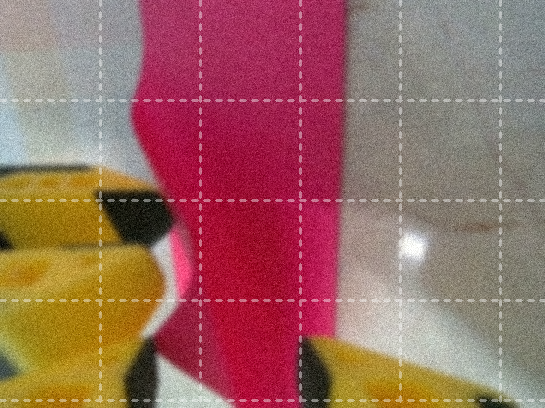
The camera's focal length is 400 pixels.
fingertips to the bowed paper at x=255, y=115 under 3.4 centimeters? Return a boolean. False
